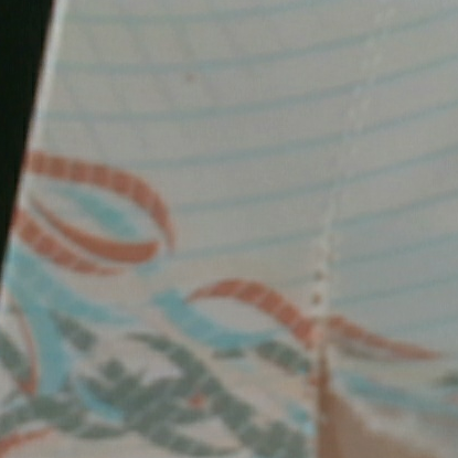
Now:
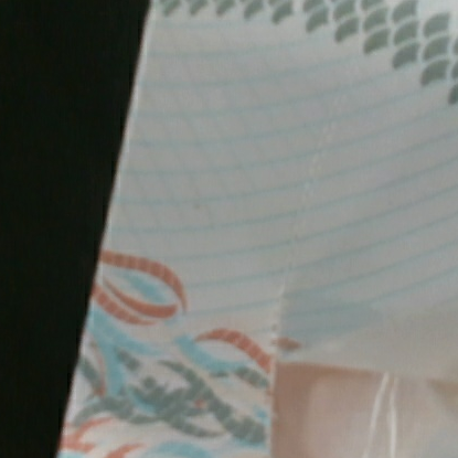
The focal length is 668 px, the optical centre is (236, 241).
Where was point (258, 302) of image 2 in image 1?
[292, 235]
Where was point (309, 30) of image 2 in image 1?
out of view
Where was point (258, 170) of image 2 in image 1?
[291, 16]
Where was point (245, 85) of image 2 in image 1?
out of view
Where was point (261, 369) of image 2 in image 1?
[298, 343]
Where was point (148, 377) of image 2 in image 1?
[110, 362]
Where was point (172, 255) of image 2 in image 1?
[149, 158]
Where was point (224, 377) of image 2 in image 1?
[238, 358]
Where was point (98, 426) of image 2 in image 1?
[27, 445]
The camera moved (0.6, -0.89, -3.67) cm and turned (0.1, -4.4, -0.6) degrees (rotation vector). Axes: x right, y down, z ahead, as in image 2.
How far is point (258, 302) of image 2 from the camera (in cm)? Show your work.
Same point in image 1: (292, 235)
Lens distortion: small
Corrected for the turn = (292, 235) rotated by (-0.1, 4.4, 0.6) degrees = (344, 237)
Disparity in x = 344 − 258 = 86 px
Pixels from centre = 344 − 236 = 108 px
Depth = (focal length × move right − pixels from centre × move ahead) / disparity = (668 × 0.6 − 108 × (-3.67)) / 86 = (400.8 − (-396.36)) / 86 = 797.16 / 86 = 9.3 cm
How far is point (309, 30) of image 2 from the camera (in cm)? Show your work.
Same point in image 1: out of view, so can't triangulate
Depth ≈ 9.2 cm
